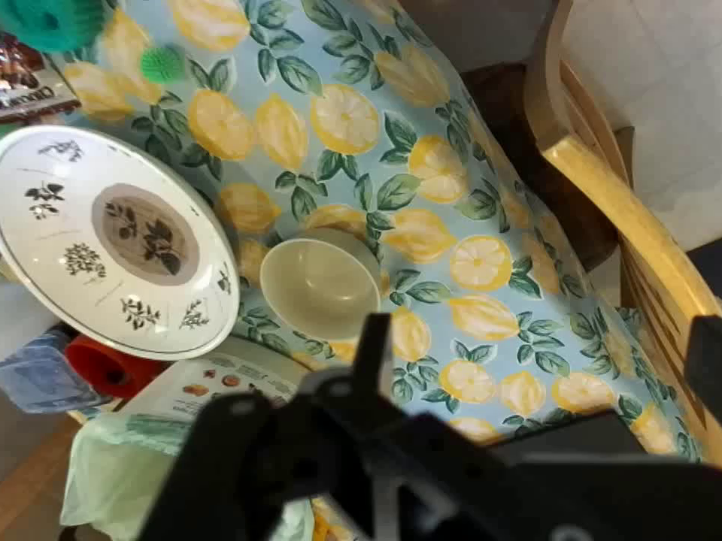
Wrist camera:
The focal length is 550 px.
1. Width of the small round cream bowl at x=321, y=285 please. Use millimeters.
139 mm
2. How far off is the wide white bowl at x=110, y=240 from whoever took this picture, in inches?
30.0 in
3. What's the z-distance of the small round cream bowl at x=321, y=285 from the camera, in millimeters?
706 mm
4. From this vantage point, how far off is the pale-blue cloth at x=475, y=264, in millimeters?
654 mm
